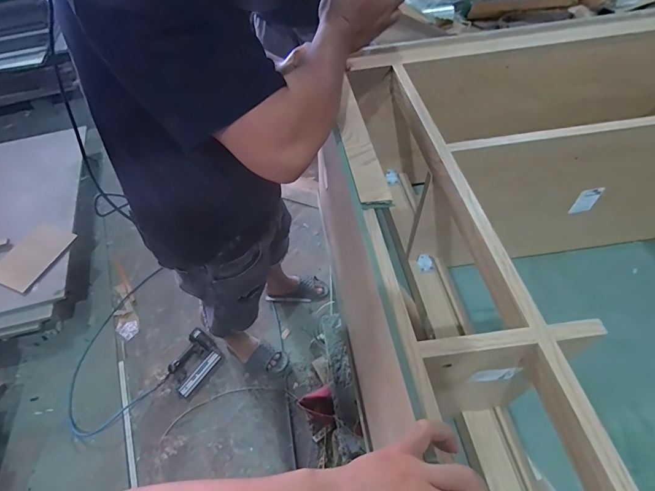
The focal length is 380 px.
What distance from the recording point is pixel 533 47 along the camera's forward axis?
73.0cm

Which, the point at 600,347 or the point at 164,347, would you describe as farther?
the point at 164,347

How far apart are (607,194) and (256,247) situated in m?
0.66

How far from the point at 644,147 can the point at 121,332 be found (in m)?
1.70

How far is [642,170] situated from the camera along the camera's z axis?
2.224 ft

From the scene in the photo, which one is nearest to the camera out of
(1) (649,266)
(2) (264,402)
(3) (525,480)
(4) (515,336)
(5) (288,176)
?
(4) (515,336)

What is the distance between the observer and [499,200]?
66.8cm

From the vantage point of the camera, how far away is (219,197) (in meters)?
0.64

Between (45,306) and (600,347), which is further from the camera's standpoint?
(45,306)

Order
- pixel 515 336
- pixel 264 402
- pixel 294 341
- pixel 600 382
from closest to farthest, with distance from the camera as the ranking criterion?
1. pixel 515 336
2. pixel 600 382
3. pixel 264 402
4. pixel 294 341

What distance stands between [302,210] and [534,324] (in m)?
1.62

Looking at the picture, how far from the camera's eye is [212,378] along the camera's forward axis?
4.713 feet

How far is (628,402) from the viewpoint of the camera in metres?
0.69

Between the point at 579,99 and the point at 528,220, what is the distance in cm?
26.0

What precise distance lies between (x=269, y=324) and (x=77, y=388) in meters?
0.78

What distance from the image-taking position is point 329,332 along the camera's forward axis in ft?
4.06

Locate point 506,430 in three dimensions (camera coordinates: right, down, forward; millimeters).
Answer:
(270, 284, 609)

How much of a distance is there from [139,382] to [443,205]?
1.35m

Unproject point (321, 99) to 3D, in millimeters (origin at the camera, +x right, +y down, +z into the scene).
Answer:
(-10, -174, 453)

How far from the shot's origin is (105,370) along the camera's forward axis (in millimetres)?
1445

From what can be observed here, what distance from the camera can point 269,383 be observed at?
1418mm

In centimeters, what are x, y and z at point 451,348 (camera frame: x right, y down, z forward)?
(12.2, 10.4, 39.3)

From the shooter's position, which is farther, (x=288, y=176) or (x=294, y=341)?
(x=294, y=341)
